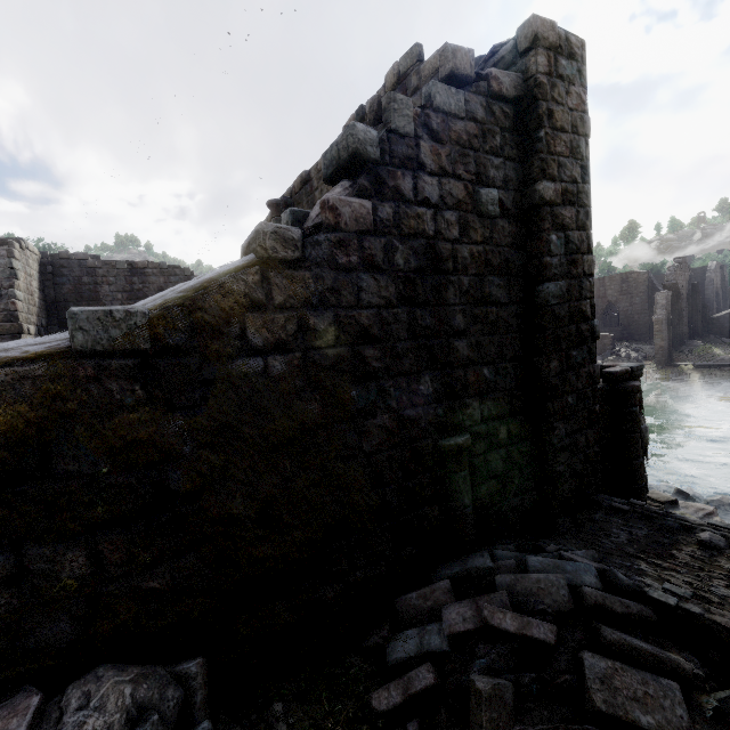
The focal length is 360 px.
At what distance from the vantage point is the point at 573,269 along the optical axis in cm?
566

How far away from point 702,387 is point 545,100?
28.0 meters

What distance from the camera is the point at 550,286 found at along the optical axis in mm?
5336

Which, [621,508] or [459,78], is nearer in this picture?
[459,78]

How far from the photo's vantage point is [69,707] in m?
2.45

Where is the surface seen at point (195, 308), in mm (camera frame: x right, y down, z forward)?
(-1502, -501, 3236)

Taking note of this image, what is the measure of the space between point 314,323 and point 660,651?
4.36 meters

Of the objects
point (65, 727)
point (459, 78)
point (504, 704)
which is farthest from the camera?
point (459, 78)

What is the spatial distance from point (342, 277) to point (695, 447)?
21.7m

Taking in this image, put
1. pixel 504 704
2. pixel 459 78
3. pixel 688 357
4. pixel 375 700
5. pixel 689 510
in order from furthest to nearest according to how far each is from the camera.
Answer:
1. pixel 688 357
2. pixel 689 510
3. pixel 459 78
4. pixel 375 700
5. pixel 504 704

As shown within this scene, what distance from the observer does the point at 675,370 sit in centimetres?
2725

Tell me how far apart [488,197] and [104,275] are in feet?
67.9

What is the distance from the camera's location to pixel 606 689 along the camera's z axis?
289 cm

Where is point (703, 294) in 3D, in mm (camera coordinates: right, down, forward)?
(38337, -7952, 41375)

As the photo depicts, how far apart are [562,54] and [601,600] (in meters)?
7.20

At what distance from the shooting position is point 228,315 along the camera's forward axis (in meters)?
3.38

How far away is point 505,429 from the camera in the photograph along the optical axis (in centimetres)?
541

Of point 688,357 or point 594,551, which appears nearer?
point 594,551

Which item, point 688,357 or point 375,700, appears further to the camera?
point 688,357

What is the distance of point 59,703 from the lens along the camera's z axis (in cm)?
248

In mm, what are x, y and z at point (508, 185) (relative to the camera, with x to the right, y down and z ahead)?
(2077, -2607, 5297)

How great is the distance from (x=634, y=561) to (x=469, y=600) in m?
2.42

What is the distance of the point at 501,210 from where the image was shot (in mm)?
5242
